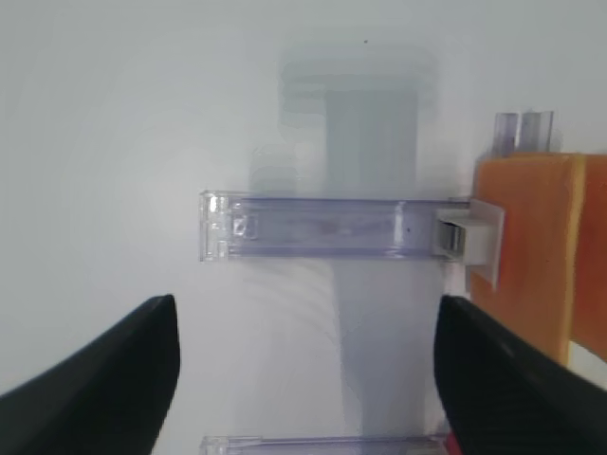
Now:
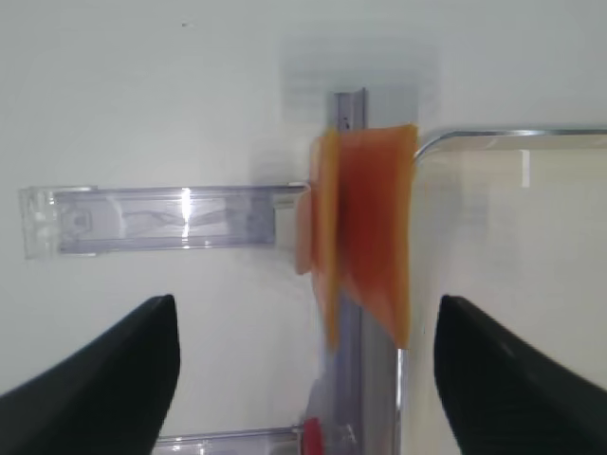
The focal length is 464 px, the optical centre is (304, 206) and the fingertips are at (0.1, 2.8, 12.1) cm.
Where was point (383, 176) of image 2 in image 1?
out of view
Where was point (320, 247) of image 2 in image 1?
[545, 269]
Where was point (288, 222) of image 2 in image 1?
[482, 239]
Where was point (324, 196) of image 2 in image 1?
[574, 217]
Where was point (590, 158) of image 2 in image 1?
out of view
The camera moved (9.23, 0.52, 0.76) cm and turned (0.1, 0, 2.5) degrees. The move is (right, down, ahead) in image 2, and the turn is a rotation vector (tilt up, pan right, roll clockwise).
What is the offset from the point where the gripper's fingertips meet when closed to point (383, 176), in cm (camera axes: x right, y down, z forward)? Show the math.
Same point in image 1: out of view, so can't triangulate
Depth ≈ 18.2 cm
Right of the camera = (x - centre x) * depth / focal length = (383 - 304) * 18.2 / 464 = 3.1 cm
Down from the camera = (y - centre y) * depth / focal length = (176 - 206) * 18.2 / 464 = -1.2 cm
Offset = (right, down, depth) - fingertips = (3.1, -1.2, 18.2) - (0.1, 2.8, 12.1) = (3.0, -4.0, 6.1) cm
Between the fingers? no
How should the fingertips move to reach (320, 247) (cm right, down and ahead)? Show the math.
Same point in image 1: (545, 269)
Lens distortion: small
Without the rotation = (545, 269) rotated by (-0.1, 0, -2.5) degrees = (548, 259)
Shift in x = 548 - 320 = 228 px
Pixels from centre = 548 - 304 = 244 px
Depth = (focal length * move right - pixels from centre * move ahead) / shift = (464 * 9.23 - 244 * 0.76) / 228 = (4282.72 - 185.44) / 228 = 4097.28 / 228 = 18.0 cm
Right of the camera = (x - centre x) * depth / focal length = (320 - 304) * 18.0 / 464 = 0.6 cm
Down from the camera = (y - centre y) * depth / focal length = (247 - 206) * 18.0 / 464 = 1.6 cm
Offset = (right, down, depth) - fingertips = (0.6, 1.6, 18.0) - (0.1, 2.8, 12.1) = (0.5, -1.2, 5.9) cm
Between the fingers? no
